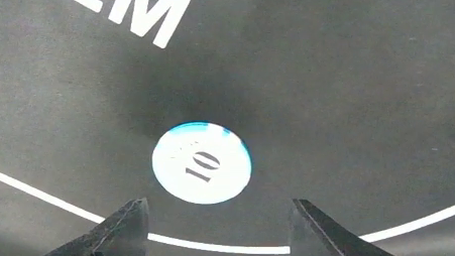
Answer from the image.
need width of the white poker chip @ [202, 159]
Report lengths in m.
0.041 m
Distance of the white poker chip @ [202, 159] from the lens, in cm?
18.0 cm
